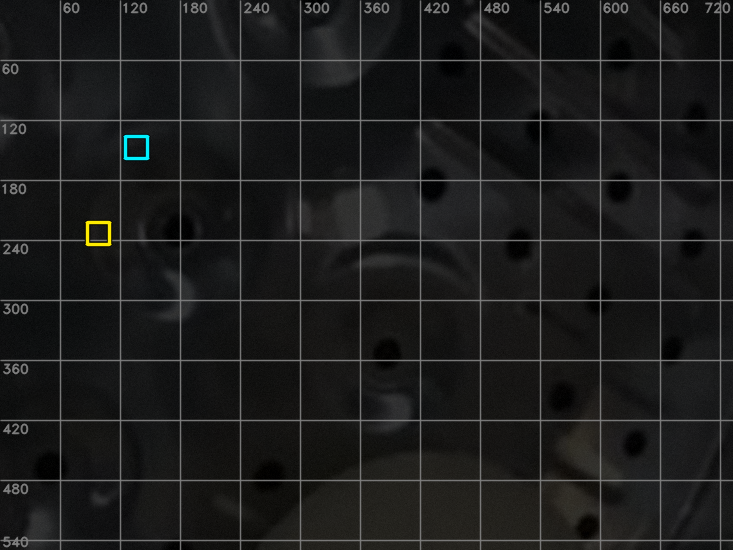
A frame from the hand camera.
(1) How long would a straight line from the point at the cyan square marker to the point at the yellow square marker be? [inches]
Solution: 0.7 inches.
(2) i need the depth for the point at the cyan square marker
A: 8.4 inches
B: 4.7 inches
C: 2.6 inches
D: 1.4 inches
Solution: A
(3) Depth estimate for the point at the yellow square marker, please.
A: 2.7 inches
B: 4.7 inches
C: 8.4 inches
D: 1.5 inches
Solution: C
